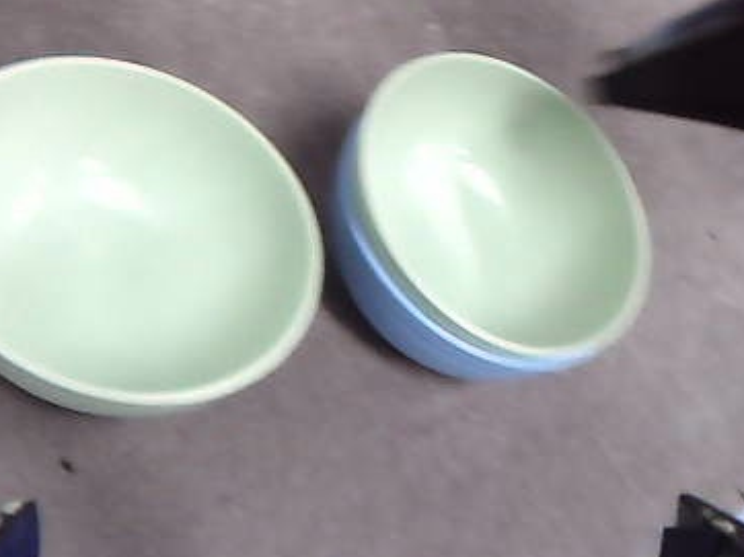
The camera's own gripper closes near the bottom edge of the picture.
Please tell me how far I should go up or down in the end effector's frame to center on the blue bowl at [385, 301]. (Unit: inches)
Move the gripper 1.8in down.
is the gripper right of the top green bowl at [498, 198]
No
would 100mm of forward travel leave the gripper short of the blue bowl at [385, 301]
Yes
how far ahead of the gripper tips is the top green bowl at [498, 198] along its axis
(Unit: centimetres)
About 34.1cm along the axis.
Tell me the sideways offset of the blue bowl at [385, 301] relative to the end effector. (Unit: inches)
I'd say 0.5in to the right.
